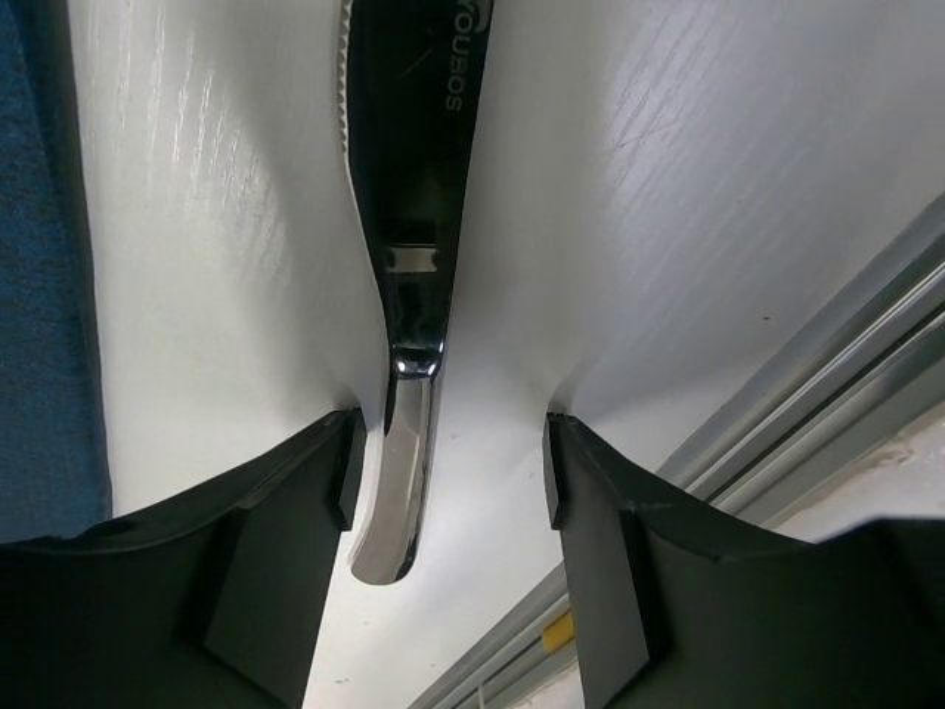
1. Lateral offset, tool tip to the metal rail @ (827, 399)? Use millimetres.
101 mm to the right
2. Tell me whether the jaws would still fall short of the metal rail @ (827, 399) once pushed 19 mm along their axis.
no
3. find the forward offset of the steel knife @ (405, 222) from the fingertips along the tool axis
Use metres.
0.006 m
